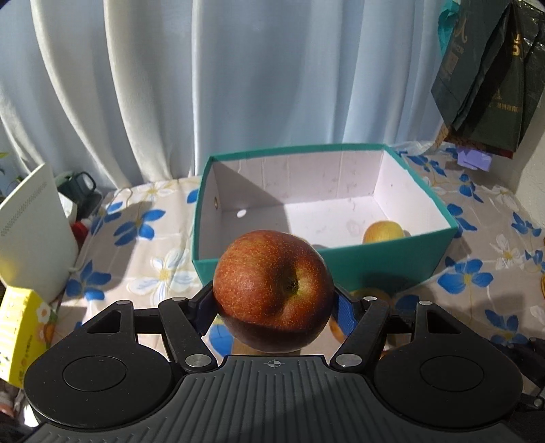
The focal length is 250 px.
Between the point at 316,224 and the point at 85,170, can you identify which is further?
the point at 85,170

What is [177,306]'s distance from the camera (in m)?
0.093

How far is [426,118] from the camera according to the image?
1.822ft

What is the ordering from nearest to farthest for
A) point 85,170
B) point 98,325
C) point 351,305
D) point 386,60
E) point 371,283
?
point 98,325, point 351,305, point 371,283, point 386,60, point 85,170

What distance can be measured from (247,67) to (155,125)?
0.203 meters

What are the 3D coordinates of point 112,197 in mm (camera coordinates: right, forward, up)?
(-360, 490, 63)

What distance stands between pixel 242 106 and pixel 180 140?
140 millimetres

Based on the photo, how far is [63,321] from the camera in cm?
26.4

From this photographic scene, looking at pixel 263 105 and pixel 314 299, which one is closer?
pixel 314 299

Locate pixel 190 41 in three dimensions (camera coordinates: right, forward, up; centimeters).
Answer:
(-14.1, 33.9, 31.5)

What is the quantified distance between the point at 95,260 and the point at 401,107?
0.724m

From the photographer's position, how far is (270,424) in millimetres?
40

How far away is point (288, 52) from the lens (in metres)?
0.406

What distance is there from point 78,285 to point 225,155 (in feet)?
1.053

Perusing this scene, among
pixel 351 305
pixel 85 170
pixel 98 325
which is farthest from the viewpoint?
pixel 85 170

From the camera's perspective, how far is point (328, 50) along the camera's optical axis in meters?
0.414

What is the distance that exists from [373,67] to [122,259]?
24.10 inches

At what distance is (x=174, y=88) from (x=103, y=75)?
161 mm

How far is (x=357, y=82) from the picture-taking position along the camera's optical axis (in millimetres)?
474

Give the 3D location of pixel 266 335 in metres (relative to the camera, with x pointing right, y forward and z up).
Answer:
(-0.003, 0.109, -0.050)

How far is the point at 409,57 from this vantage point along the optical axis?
420 millimetres

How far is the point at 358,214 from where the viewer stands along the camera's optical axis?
0.412 meters

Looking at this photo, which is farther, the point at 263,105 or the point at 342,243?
the point at 263,105
